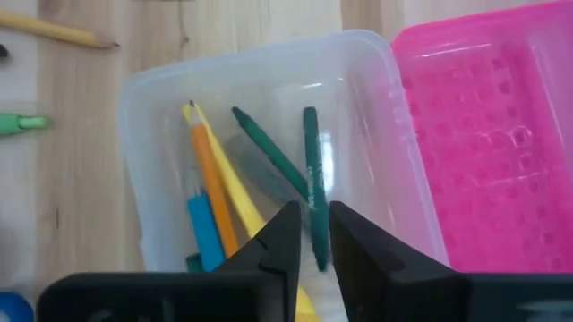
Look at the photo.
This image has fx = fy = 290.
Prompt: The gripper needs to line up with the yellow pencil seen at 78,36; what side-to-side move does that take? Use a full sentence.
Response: Measured sideways from the fingers, the position of the yellow pencil seen at 78,36 is 13 cm to the left.

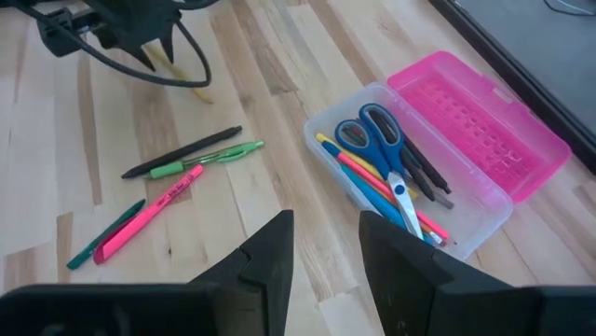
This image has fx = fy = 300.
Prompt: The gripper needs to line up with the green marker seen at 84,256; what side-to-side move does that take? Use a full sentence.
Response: Measured sideways from the fingers, the position of the green marker seen at 84,256 is 22 cm to the left.

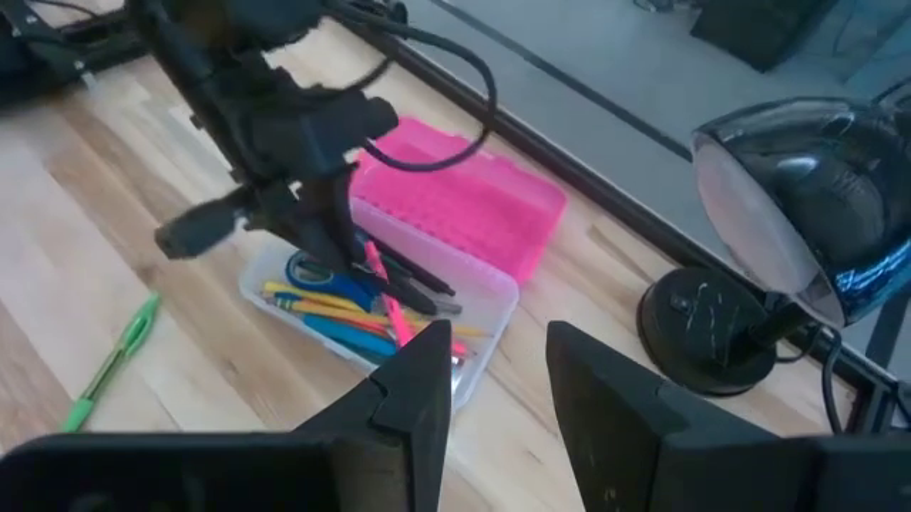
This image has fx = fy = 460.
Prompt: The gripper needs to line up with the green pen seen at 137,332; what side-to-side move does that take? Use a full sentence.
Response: Measured sideways from the fingers, the position of the green pen seen at 137,332 is 28 cm to the left.

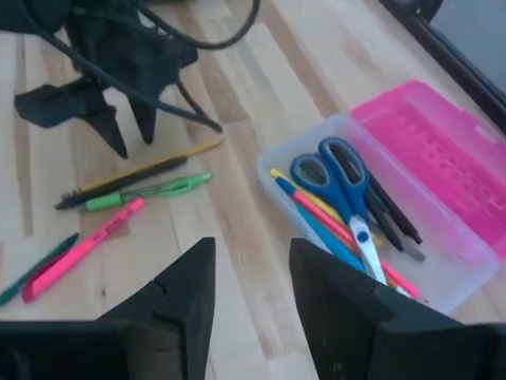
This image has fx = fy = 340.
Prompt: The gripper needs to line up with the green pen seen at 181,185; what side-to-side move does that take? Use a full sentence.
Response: Measured sideways from the fingers, the position of the green pen seen at 181,185 is 5 cm to the left.

